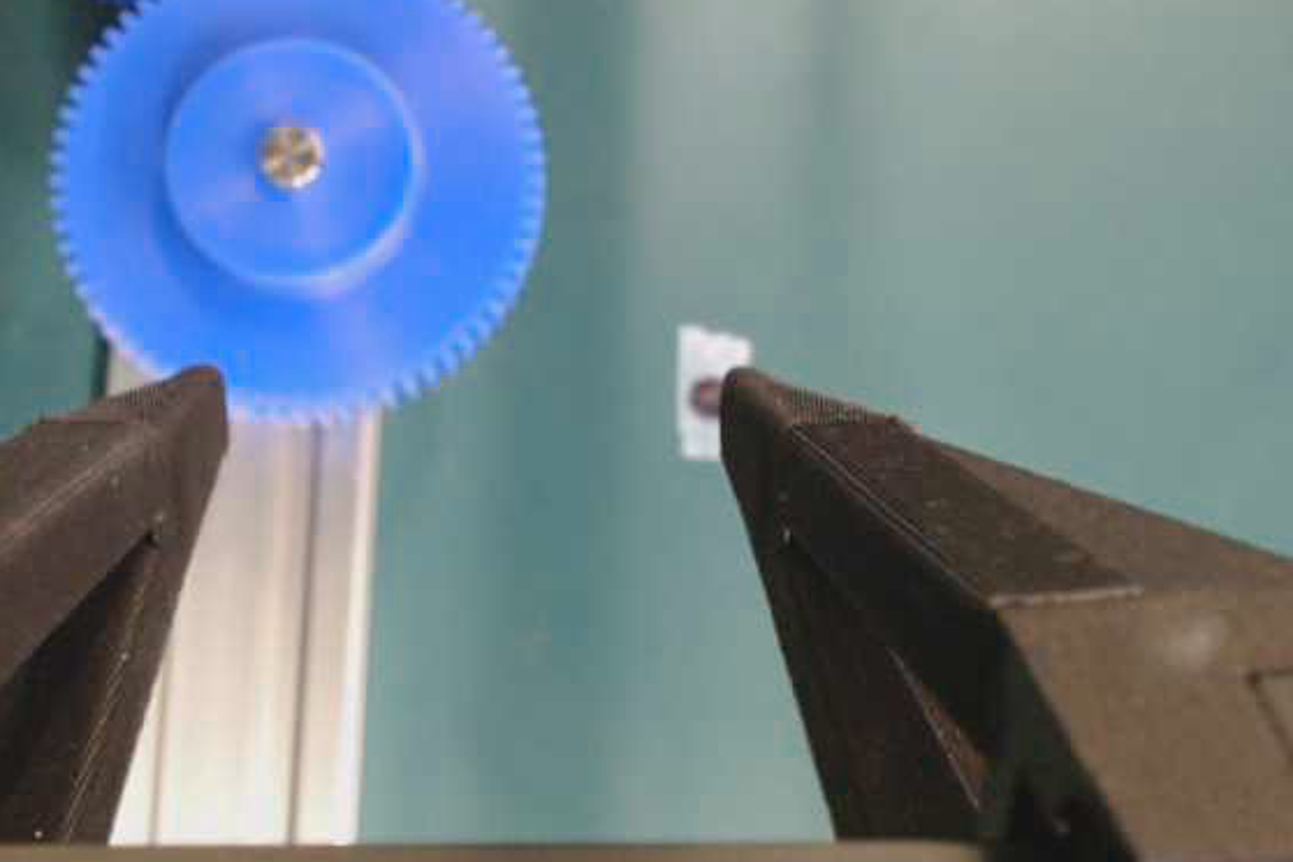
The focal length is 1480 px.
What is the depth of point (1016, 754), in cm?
9.5
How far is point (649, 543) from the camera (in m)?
0.354
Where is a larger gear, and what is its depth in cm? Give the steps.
Pixel: (302, 177)
Edge pixels: (79, 76), (521, 286)
Size in pixels = √((521 − 79)² + (286 − 76)²) = 489 px
Actual size ≈ 9.9 cm
Distance = focal length × actual size / size in pixels = 1480 × 9.9 / 489 = 30.0 cm
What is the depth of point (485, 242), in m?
0.293
